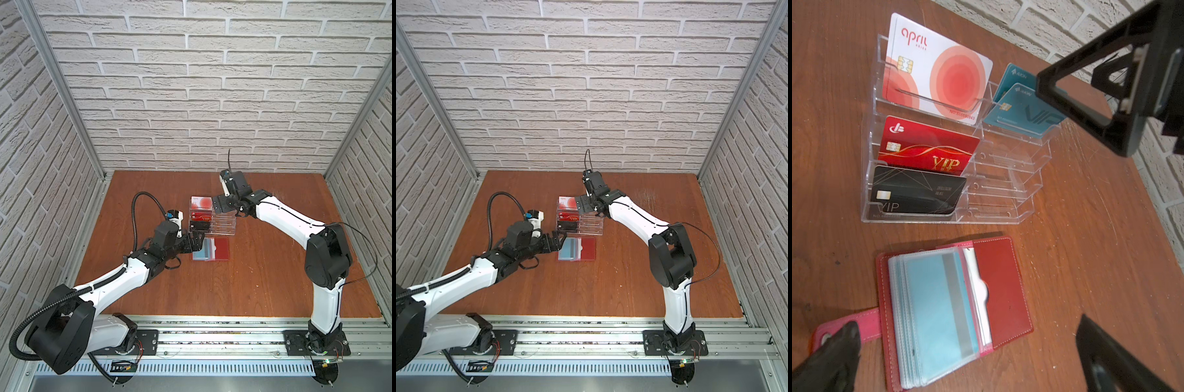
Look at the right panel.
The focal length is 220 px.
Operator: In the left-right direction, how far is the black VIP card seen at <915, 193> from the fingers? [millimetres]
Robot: left by 48 millimetres
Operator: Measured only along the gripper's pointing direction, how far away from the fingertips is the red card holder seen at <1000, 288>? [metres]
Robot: 0.117 metres
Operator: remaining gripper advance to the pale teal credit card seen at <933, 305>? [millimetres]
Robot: 74 millimetres
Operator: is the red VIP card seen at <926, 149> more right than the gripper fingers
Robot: no
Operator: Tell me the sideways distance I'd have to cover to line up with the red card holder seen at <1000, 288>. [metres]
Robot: right by 0.037 metres
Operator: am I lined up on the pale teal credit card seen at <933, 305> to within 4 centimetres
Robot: no
